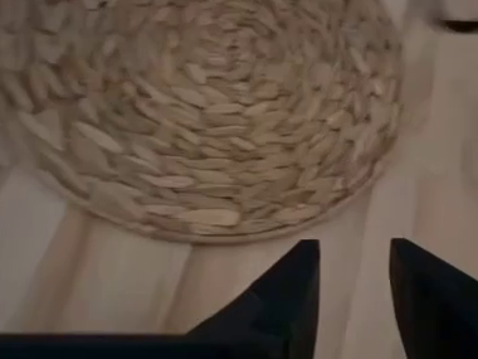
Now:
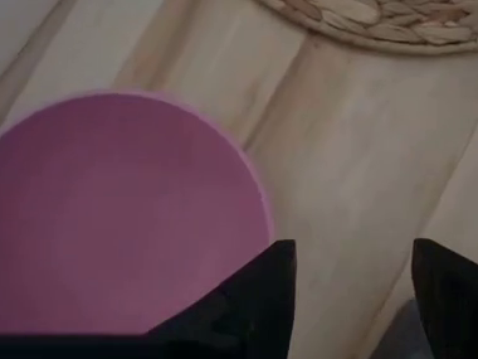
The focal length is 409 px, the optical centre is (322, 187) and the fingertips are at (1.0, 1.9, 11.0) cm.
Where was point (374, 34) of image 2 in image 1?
[241, 231]
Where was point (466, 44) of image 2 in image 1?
[318, 217]
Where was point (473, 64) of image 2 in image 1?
[330, 229]
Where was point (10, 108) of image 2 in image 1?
out of view
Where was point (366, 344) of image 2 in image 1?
out of view
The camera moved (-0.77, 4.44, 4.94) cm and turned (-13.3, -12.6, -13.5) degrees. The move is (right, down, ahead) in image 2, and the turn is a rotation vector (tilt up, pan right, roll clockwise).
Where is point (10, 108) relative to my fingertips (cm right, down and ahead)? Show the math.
In image 1: out of view, so can't triangulate
Estimated depth: about 24.3 cm
Right of the camera: about -18.8 cm
Down from the camera: about -4.7 cm
From the fingertips = (right, down, depth) - fingertips = (-18.8, -4.7, 24.3) - (1.0, 1.9, 11.0) = (-19.8, -6.6, 13.3) cm
Is that point where the fingertips would close? no
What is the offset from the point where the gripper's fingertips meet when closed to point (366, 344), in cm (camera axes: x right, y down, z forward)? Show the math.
In image 1: out of view, so can't triangulate
Estimated depth: about 25.6 cm
Right of the camera = (x - centre x) * depth / focal length = (366 - 322) * 25.6 / 409 = 2.8 cm
Down from the camera = (y - centre y) * depth / focal length = (344 - 187) * 25.6 / 409 = 9.8 cm
From the fingertips = (right, down, depth) - fingertips = (2.8, 9.8, 25.6) - (1.0, 1.9, 11.0) = (1.8, 7.9, 14.6) cm
Is that point where the fingertips would close? no
